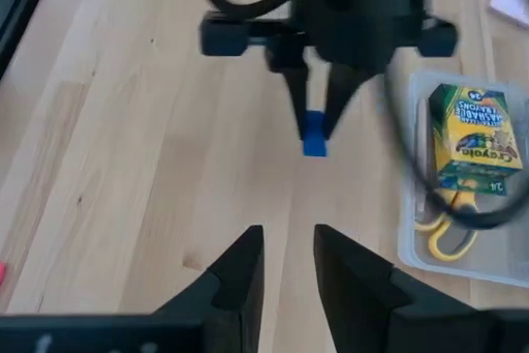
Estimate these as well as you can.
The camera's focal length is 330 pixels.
If the yellow-handled scissors were slid right in the camera's view with the gripper held still, would the two get closer?
Answer:
No
If the gripper pushed the yellow-handled scissors sideways away from itself, which way would the yellow-handled scissors slide, right or left, from the camera's view?
Answer:
Right
If you stood in front of the camera looking at it, would the green-and-yellow crayon box at (477, 153) be on your right?
Answer:
No
Viewed in portrait after an anticlockwise quarter-turn, does the green-and-yellow crayon box at (477, 153) lie toward the top or bottom?
Answer:
Top
